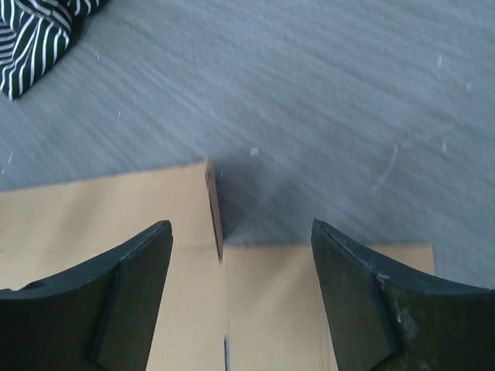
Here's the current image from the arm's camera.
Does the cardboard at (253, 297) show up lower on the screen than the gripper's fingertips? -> yes
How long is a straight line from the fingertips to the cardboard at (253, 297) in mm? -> 74
